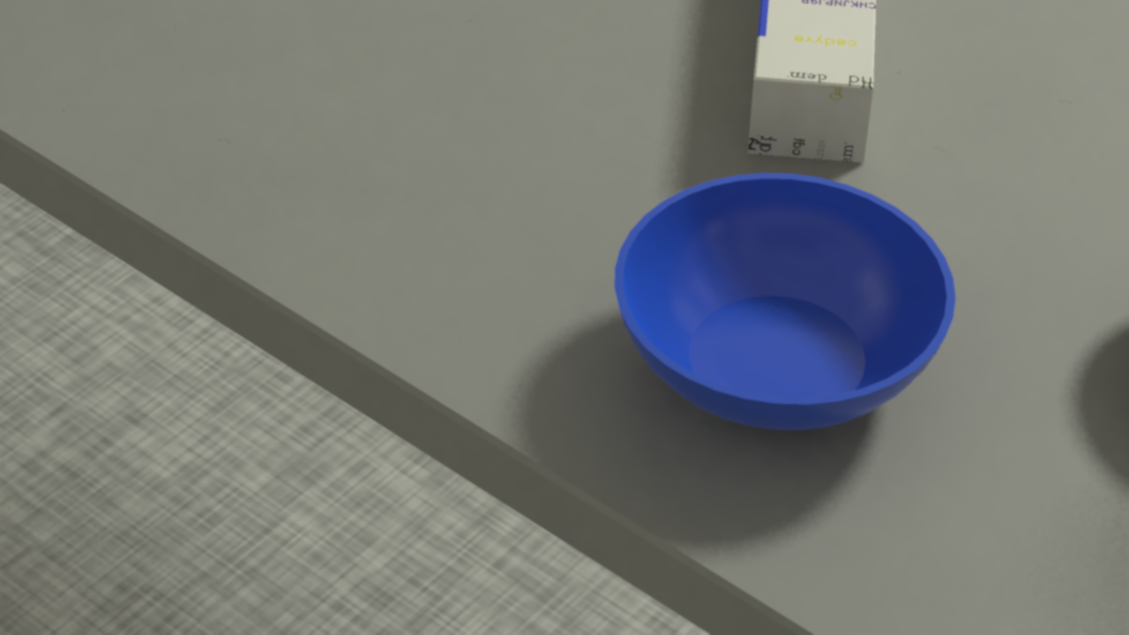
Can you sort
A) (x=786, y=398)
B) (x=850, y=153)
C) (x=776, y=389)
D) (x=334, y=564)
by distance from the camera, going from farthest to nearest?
(x=334, y=564) > (x=850, y=153) > (x=776, y=389) > (x=786, y=398)

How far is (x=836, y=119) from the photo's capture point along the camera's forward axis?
3.095 feet

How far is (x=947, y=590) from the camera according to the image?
2.633 feet

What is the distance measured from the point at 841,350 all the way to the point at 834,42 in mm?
138

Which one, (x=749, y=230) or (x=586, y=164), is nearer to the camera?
(x=749, y=230)

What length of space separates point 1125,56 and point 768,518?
298 millimetres

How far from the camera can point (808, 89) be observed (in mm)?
935

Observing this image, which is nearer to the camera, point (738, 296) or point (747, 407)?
point (747, 407)

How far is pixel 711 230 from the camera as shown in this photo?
35.14 inches

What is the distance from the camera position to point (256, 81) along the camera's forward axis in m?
0.988

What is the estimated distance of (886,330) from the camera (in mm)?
875

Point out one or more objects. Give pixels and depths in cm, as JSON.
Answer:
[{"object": "bowl", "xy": [783, 298], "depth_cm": 89.5}]

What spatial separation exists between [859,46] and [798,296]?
4.46 inches

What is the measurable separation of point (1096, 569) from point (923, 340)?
9.9 cm

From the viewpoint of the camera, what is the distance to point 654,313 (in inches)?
34.32

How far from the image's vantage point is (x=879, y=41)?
1.014 meters

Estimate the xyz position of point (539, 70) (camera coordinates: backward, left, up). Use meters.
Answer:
(-0.996, 0.010, 0.099)

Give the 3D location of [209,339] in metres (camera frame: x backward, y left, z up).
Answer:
(-1.988, 0.282, -0.017)
